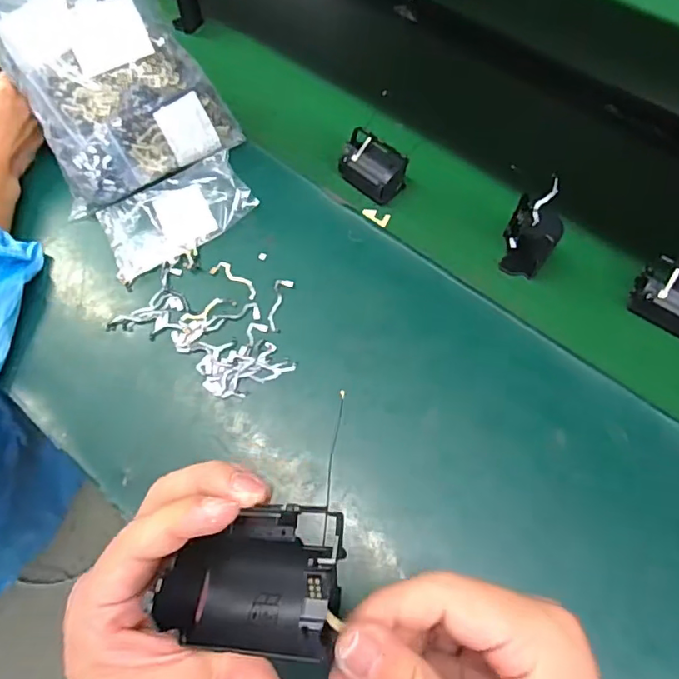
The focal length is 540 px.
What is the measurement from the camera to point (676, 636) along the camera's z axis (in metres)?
0.397

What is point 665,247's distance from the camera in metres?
0.606

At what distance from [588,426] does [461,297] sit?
0.154 m

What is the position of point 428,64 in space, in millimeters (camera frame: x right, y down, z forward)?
(115, -352, 662)

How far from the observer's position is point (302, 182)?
55.9 cm

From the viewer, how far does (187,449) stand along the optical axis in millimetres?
455

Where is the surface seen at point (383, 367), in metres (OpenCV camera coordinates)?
(0.041, 0.023, 0.492)

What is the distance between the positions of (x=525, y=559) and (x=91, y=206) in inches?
20.20

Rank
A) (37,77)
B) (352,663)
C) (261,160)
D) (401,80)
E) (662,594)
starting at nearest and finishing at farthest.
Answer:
(352,663) < (662,594) < (37,77) < (261,160) < (401,80)

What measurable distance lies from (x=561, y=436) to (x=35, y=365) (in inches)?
18.19

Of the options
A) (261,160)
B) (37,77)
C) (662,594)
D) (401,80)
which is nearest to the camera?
(662,594)

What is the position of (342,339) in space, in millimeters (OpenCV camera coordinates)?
(4, -2, 501)

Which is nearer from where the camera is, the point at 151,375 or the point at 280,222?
the point at 151,375

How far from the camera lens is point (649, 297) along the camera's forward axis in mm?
471

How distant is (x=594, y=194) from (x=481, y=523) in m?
0.411

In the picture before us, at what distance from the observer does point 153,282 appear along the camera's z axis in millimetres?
525

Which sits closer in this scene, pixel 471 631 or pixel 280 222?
pixel 471 631

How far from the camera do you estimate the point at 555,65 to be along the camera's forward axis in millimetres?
590

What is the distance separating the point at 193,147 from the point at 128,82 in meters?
0.085

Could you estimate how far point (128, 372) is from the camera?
19.36 inches

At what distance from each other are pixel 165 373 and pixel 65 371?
0.094m

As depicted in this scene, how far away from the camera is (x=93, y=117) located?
0.500 meters

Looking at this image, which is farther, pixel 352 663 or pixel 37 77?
pixel 37 77
